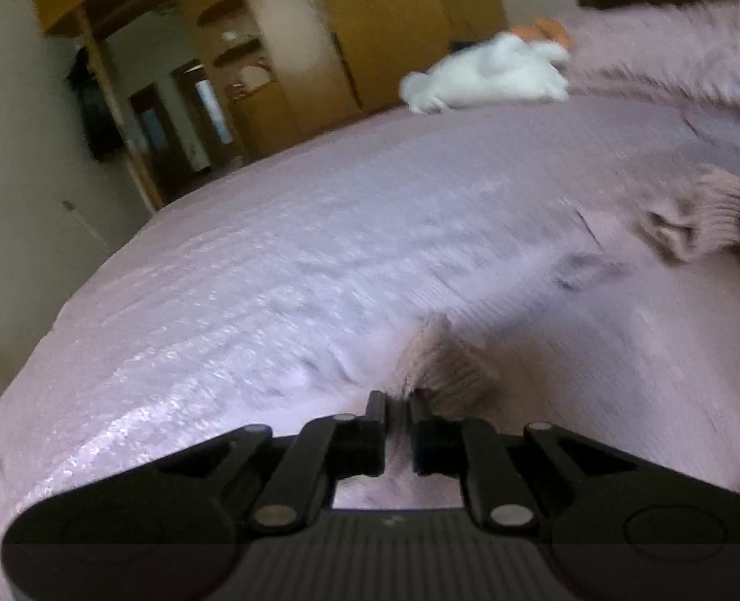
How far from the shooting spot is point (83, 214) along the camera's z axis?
2.042m

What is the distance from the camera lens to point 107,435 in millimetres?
295

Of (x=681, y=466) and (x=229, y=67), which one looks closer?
(x=681, y=466)

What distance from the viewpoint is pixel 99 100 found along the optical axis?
2030mm

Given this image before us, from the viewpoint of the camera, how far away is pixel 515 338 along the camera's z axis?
0.241 m

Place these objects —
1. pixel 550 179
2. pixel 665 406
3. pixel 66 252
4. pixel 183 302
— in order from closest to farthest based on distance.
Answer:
pixel 665 406
pixel 550 179
pixel 183 302
pixel 66 252

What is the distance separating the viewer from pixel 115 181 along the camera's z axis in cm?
247.7

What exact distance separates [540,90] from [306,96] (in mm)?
1904

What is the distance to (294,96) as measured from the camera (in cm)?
233.3

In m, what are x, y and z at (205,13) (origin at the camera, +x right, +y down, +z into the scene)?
(-1.215, -2.048, 2.184)

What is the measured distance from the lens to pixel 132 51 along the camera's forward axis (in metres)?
2.530

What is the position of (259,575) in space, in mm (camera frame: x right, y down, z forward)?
(-16, 38, 46)

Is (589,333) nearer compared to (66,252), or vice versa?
(589,333)

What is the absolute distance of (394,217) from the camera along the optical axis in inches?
18.34

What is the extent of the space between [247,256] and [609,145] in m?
0.517

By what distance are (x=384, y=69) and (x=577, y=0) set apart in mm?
1266

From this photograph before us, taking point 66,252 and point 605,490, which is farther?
point 66,252

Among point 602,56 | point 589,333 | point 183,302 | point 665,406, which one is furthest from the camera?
point 602,56

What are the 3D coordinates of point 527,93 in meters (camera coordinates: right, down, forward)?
(0.371, -0.499, 0.827)

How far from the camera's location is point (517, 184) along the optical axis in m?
0.435

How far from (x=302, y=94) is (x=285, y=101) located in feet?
0.472

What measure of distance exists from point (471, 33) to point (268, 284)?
259.7 cm
